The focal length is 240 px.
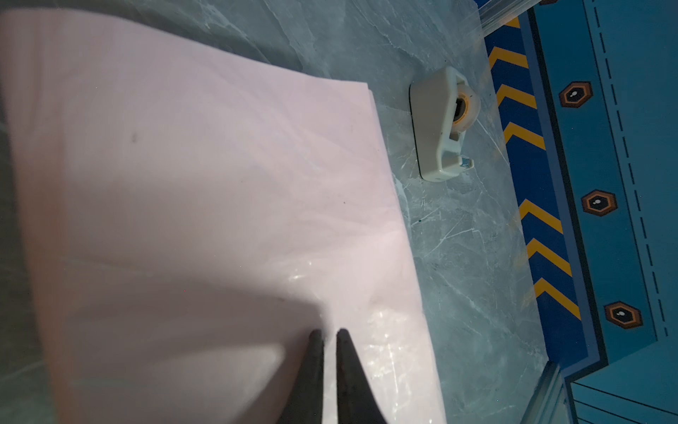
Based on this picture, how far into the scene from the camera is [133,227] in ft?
0.222

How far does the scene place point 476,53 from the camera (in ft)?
1.516

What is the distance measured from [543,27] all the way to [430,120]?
17.51 inches

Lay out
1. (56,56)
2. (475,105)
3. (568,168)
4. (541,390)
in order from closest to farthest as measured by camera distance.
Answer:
(56,56) < (475,105) < (541,390) < (568,168)

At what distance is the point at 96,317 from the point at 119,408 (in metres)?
0.023

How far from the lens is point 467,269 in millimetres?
331

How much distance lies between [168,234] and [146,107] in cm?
3.7

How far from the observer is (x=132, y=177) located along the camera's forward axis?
0.227ft

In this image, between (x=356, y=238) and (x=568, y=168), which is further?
(x=568, y=168)

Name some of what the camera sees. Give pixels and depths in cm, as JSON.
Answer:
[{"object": "blue chevron wall", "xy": [531, 220], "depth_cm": 52.3}, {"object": "beige tape dispenser", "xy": [436, 124], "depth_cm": 27.4}]

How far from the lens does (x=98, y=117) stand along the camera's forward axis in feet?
0.219

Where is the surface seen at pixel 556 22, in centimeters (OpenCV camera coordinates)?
(44.2, -33.9, 46.4)

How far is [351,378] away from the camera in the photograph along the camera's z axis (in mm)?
68

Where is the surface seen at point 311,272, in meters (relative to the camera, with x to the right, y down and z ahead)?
(-0.008, 0.025, 0.097)

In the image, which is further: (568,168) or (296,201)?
(568,168)

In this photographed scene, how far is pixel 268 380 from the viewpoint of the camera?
83 mm

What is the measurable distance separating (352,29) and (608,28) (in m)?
0.506

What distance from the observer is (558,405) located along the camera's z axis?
18.93 inches
